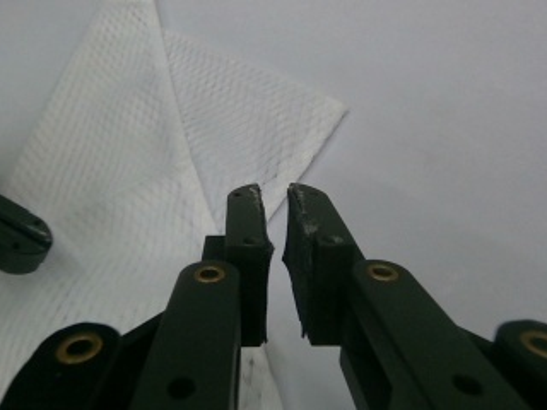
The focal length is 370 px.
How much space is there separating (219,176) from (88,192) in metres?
0.087

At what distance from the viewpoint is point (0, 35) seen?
345mm

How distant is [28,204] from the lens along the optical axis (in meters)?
0.230

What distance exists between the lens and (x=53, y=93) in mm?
282

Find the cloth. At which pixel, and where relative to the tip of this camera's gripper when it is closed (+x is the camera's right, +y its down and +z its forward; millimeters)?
(113, 171), offset (-103, -27, 115)

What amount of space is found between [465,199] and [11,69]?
1.202 ft

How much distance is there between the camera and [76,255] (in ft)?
0.670

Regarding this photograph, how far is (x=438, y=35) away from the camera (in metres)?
0.224

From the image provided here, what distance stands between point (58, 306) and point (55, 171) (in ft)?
0.314

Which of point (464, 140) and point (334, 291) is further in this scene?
point (464, 140)

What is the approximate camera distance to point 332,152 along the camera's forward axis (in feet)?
0.663

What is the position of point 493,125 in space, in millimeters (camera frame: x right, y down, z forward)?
(108, -39, 189)

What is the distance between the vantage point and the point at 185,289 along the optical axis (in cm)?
6.5

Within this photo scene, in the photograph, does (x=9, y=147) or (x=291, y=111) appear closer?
(x=291, y=111)

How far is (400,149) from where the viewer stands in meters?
0.194

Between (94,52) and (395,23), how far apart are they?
232 mm

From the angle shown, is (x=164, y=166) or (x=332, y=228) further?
(x=164, y=166)

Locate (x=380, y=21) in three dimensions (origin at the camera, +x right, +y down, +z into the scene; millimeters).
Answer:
(68, -118, 241)
